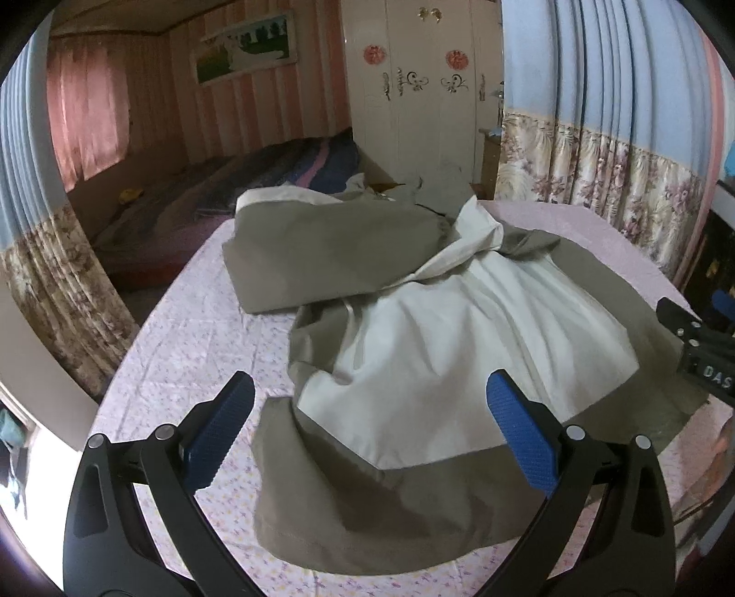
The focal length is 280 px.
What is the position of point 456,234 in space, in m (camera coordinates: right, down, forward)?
(0.129, -0.087, 0.394)

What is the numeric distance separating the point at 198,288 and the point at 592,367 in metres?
0.581

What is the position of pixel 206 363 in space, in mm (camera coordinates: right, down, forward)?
(-197, 85, 298)

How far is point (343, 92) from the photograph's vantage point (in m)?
2.476

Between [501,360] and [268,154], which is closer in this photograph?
[501,360]

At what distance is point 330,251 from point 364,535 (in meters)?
0.268

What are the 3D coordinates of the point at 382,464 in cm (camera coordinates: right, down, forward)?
(0.9, 11.0, 15.9)

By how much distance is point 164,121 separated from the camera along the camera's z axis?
222.8 centimetres

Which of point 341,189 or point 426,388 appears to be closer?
point 426,388

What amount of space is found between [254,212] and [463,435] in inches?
11.75

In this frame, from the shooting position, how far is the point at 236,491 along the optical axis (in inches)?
7.17

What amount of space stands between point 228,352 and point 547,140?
2.552 ft

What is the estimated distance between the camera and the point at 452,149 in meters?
2.387

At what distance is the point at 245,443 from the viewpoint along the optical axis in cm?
21.9

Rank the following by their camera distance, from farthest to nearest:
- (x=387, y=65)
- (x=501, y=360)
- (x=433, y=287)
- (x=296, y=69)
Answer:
(x=296, y=69)
(x=387, y=65)
(x=433, y=287)
(x=501, y=360)

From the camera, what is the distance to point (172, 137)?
2.424 metres

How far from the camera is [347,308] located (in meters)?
0.336

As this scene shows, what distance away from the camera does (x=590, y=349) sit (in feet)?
0.829

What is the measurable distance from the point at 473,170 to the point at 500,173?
2164 mm

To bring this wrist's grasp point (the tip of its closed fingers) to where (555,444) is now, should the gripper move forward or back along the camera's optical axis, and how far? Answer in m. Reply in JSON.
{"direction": "back", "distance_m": 0.073}

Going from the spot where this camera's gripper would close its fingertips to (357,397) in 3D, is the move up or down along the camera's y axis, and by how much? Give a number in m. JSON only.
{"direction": "down", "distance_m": 0.033}

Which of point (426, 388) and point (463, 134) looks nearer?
point (426, 388)

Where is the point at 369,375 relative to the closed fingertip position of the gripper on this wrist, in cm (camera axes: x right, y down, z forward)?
(0.1, 2.1, 5.9)

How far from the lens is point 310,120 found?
8.755ft

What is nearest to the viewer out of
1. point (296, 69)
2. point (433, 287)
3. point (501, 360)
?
point (501, 360)

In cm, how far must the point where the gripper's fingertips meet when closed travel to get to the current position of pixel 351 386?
5.7

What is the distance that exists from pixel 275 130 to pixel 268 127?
3.80 inches
